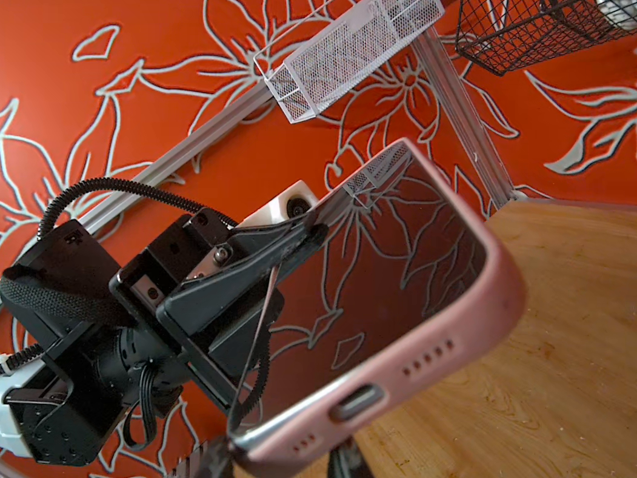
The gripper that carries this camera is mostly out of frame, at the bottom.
the pink phone case at 474,324 left/right of gripper ... right
tool-frame up/down offset to the pink phone case at 474,324 ... up 4.1 centimeters
